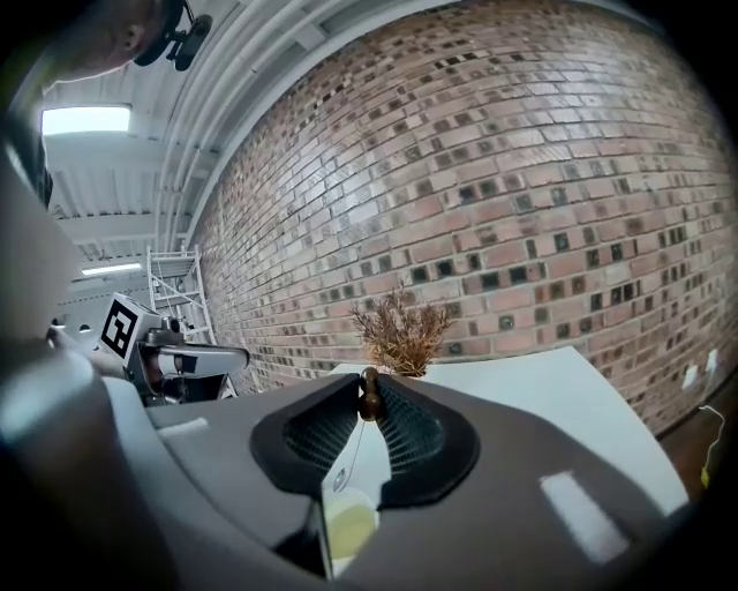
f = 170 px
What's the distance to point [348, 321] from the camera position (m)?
0.641 metres.

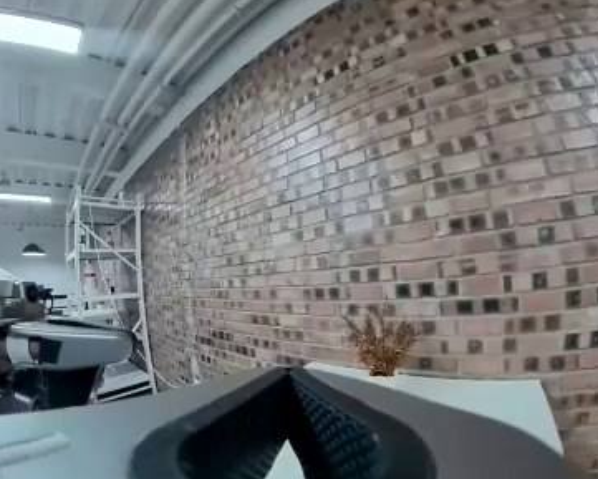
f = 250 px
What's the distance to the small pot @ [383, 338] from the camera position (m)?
0.641 metres.

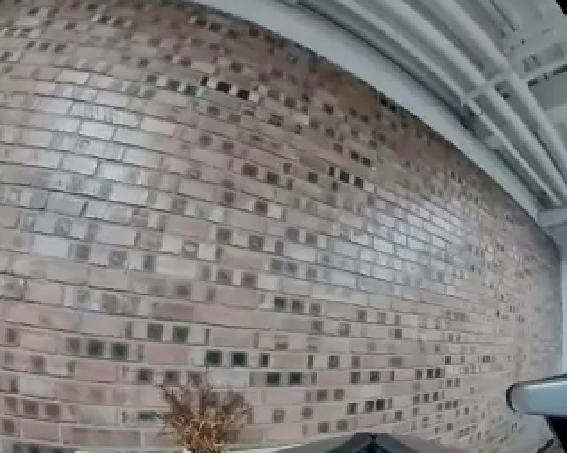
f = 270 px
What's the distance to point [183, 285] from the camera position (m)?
0.776 metres.

